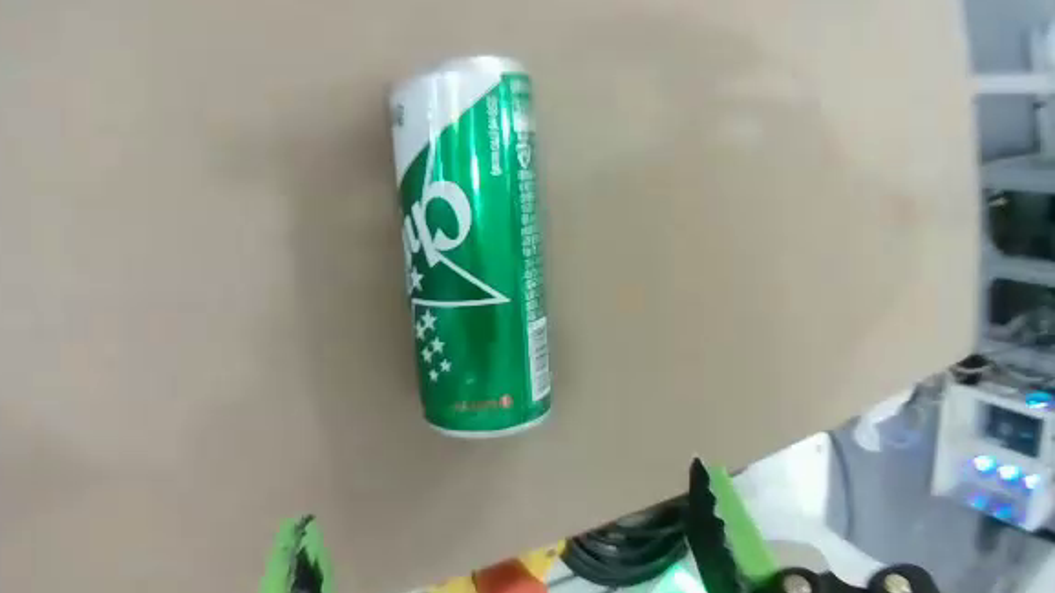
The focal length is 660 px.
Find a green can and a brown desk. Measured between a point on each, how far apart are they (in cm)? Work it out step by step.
Green can: at (474, 246), depth ≈ 22.3 cm
Brown desk: at (103, 150), depth ≈ 21.5 cm
Gap across the image ≈ 14.3 cm
Depth gap = 22.3 - 21.5 = 0.8 cm
Distance = sqrt(gap across the image^2 + depth gap^2) = sqrt(14.3^2 + 0.8^2) = 14.3 cm
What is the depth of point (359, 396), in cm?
26.6
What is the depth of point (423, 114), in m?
0.218
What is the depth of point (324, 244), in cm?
25.1
